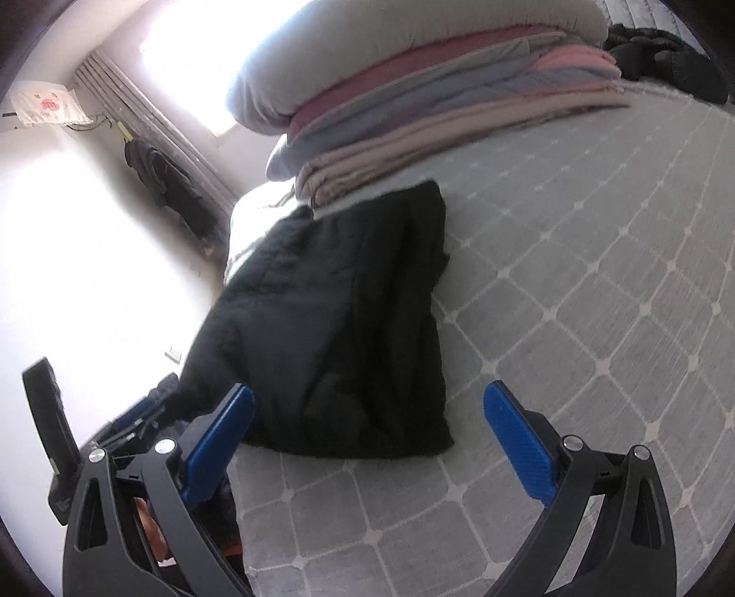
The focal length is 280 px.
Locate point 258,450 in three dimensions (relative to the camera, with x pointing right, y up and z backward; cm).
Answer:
(-12.7, -16.8, -27.4)

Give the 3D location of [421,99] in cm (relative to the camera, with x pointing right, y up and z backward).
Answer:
(10.5, 41.6, -46.0)

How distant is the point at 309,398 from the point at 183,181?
209.3 cm

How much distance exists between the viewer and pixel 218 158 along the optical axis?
1693 mm

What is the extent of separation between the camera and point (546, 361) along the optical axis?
0.194m

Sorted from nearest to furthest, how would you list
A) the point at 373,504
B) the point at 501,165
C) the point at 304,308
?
the point at 373,504 → the point at 304,308 → the point at 501,165

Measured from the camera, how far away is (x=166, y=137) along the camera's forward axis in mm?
1352

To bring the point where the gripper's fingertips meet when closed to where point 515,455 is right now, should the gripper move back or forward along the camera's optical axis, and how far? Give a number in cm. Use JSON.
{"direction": "back", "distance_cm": 4.5}

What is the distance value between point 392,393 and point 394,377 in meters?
0.012

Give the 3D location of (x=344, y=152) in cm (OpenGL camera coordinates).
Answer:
(-5.4, 32.1, -53.7)

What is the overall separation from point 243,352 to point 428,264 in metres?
0.196

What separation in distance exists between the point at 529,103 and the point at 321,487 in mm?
691

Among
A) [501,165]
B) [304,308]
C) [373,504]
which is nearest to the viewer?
[373,504]

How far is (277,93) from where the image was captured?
0.424 metres

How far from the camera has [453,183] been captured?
0.420 m

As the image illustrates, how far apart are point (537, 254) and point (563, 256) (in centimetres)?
3.0

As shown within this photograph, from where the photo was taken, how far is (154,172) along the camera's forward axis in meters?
1.393

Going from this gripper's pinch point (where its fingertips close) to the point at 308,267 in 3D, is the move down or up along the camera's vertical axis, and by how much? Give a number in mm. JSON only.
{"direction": "up", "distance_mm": 76}

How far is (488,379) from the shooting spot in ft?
0.692

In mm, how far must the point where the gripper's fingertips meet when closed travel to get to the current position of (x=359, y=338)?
82

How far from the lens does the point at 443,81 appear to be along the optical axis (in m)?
0.422

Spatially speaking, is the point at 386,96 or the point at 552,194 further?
the point at 386,96

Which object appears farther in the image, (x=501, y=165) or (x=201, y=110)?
(x=201, y=110)

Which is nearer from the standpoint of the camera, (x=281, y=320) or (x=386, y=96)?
(x=281, y=320)

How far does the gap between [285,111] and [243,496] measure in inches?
26.06

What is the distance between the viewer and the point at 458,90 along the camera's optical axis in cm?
43.2

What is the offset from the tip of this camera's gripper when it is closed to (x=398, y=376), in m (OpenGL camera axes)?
(0.019, -0.017, -0.074)
